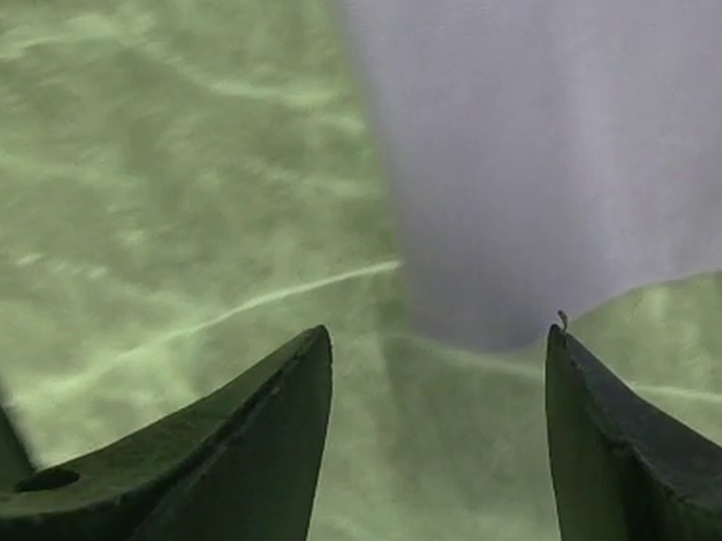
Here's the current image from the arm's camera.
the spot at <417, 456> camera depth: 19.7 cm
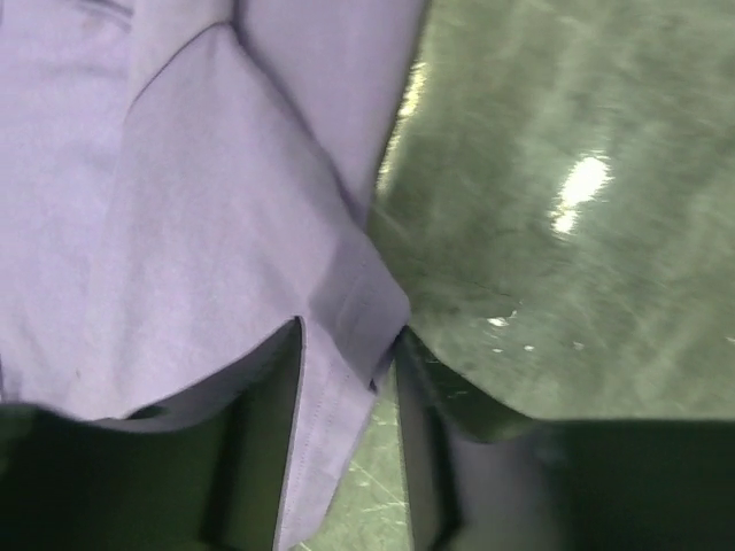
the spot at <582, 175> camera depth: 13.1 cm
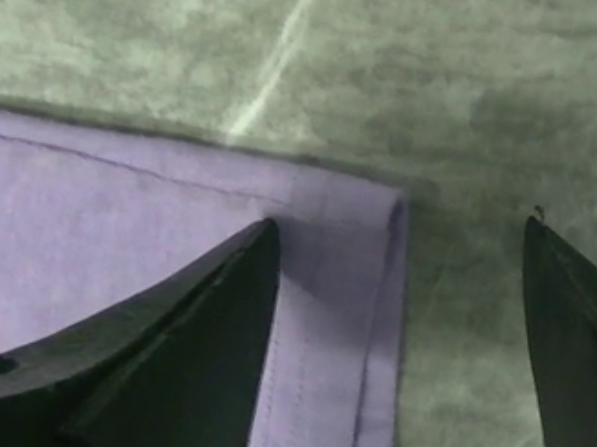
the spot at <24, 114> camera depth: 15.8 cm
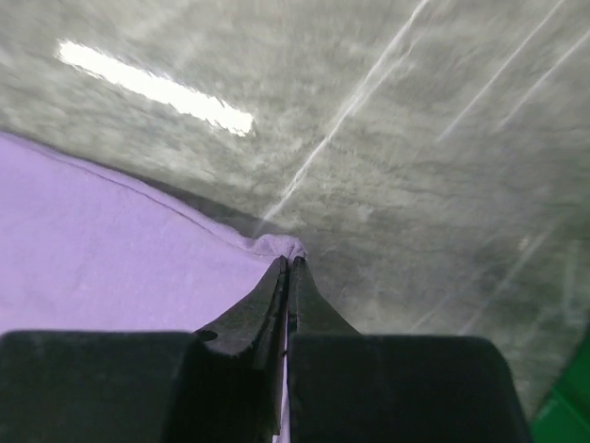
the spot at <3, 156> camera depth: 18.4 cm
